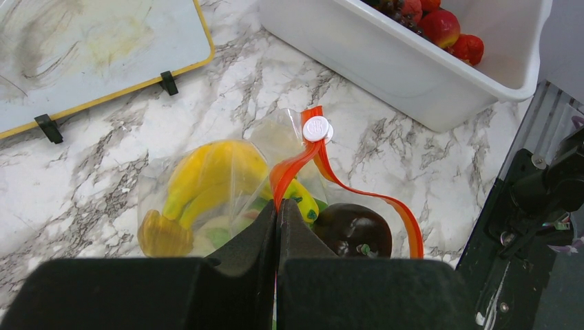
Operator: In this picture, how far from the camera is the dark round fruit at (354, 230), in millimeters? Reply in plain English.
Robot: 213 millimeters from the camera.
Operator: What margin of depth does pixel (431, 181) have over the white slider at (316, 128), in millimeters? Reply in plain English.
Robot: Close to 299 millimeters.
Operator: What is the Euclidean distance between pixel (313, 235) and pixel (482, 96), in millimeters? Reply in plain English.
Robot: Approximately 392 millimeters.
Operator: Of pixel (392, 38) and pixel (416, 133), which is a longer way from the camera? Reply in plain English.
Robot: Pixel (416, 133) is deeper.
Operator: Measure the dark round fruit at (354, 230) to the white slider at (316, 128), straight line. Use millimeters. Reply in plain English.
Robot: About 87 millimeters, straight-line.
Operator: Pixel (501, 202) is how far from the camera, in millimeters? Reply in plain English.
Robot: Close to 471 millimeters.
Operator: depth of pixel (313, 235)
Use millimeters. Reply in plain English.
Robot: Roughly 97 millimeters from the viewpoint.
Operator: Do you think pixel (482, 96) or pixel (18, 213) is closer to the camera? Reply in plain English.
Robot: Pixel (18, 213) is closest.
